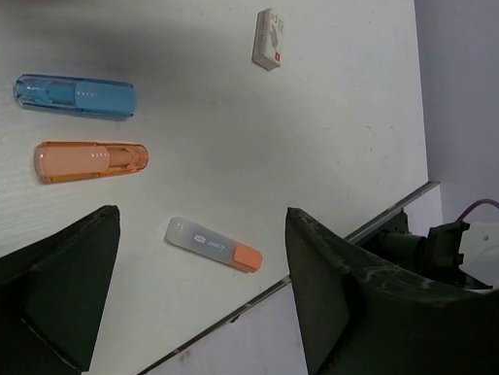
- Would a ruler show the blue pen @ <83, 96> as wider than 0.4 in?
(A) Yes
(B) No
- (A) Yes
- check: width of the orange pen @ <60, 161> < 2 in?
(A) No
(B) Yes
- (B) Yes
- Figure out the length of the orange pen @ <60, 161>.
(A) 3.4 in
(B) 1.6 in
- (A) 3.4 in
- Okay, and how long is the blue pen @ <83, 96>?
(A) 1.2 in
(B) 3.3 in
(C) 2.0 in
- (B) 3.3 in
